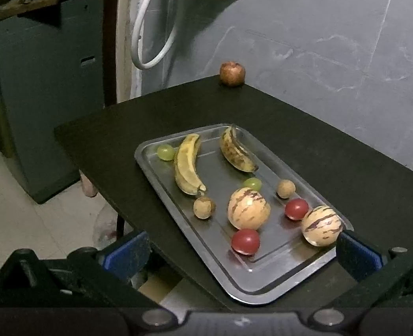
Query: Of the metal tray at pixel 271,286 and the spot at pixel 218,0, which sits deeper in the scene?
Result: The spot at pixel 218,0.
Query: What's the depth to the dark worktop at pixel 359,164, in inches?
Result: Looks like 20.1 in.
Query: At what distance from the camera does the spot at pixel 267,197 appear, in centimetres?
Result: 41.6 cm, roughly.
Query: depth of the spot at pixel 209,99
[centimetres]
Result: Somewhere near 63.8 cm.
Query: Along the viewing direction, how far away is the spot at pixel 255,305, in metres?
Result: 0.273 m.
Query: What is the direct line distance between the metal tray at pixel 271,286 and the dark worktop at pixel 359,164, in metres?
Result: Around 0.340 m.
